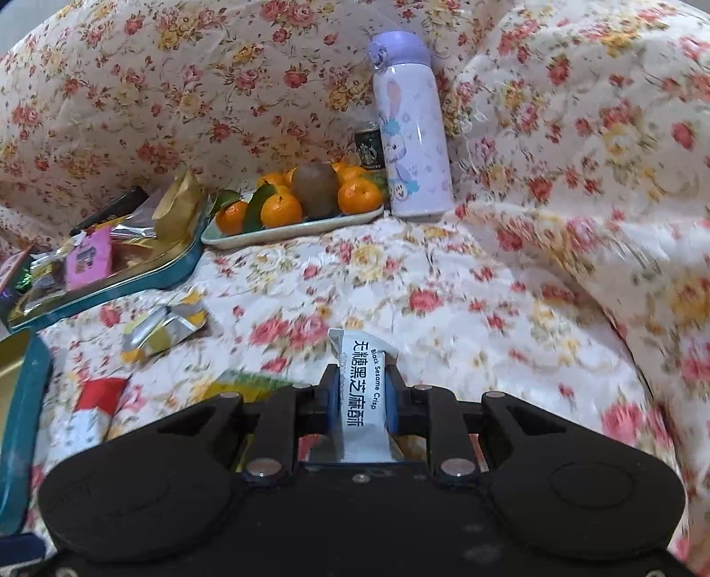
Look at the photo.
Q: Find the distance between the spot at (588, 349) and the camera. Give it in m. A rough figure will do. Tell me briefly.
A: 0.16 metres from the camera.
Q: So how far is the white black sesame crisp packet at pixel (362, 400) from the lilac bottle at pixel (411, 129)? Give it in m. A rough figure will do. Tell me briefly.
A: It comes to 0.25 metres.
Q: What's the range from the camera to the kiwi at pixel (315, 189)? Give it in m. A rough figure will do. Tell me briefly.
A: 0.32 metres or so.
Q: How far back from the lens is the white black sesame crisp packet at pixel (362, 400)? Give it in m. A rough figure will do. Tell me briefly.
A: Around 0.12 metres.
